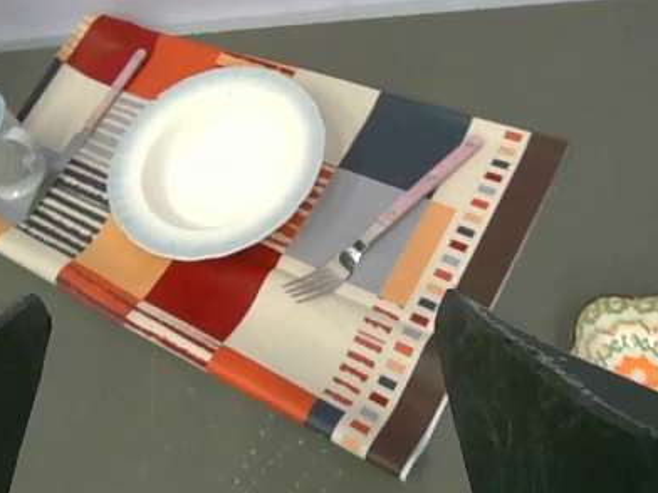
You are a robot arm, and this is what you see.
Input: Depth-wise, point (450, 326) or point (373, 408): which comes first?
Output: Point (450, 326).
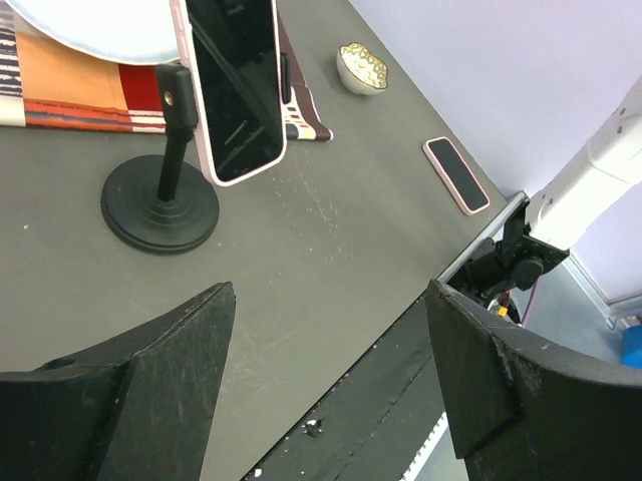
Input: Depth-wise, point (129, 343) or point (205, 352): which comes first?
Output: Point (129, 343).
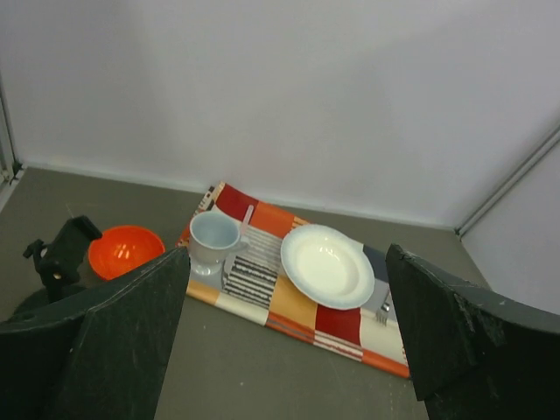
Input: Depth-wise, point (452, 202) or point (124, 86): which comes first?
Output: Point (124, 86).
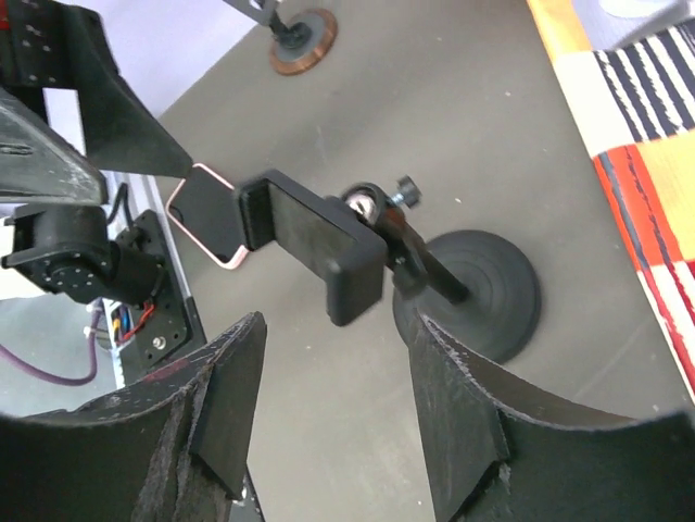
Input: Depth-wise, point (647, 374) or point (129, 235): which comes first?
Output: Point (647, 374).
